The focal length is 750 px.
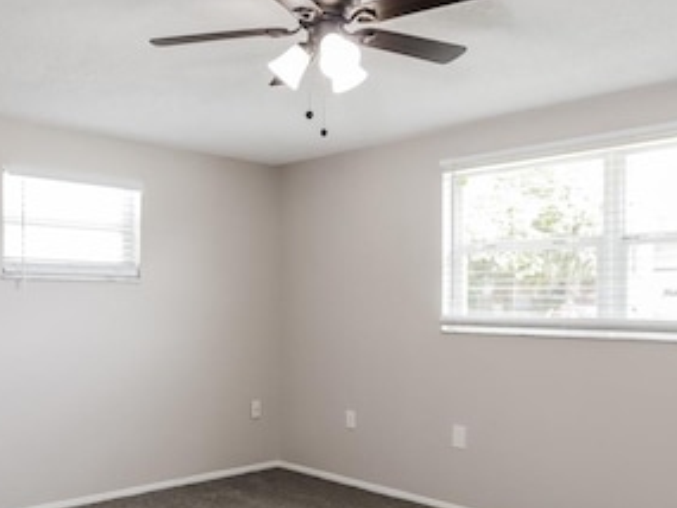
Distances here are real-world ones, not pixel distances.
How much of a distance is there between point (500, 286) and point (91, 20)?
2.69 meters

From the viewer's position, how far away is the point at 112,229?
4606mm

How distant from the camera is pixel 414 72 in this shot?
3482 millimetres

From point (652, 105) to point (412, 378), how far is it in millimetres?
1992

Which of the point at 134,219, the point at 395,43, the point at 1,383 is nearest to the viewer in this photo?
the point at 395,43

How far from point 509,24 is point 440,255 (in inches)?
72.8

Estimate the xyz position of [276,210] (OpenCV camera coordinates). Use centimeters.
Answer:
(-48, -32, 559)

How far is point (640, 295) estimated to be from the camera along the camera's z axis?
3.90 m

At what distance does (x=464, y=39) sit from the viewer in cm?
310

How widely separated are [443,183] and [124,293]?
2.07 m

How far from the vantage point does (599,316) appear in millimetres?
4018

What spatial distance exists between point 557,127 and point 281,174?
212 centimetres

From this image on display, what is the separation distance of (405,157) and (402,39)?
2351 mm

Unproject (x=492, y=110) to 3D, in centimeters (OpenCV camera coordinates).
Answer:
(80, -75, 421)

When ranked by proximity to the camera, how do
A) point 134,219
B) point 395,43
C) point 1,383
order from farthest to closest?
1. point 134,219
2. point 1,383
3. point 395,43

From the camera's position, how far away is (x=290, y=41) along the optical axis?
3062 millimetres

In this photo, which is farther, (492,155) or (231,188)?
(231,188)

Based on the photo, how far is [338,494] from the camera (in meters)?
4.74

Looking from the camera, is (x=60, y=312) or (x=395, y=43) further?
(x=60, y=312)

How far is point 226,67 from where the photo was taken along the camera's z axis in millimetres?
3331

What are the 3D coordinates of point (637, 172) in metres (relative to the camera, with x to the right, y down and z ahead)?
(1.45, -0.39, 3.96)

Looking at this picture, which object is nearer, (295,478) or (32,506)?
(32,506)

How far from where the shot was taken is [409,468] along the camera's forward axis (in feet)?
15.4
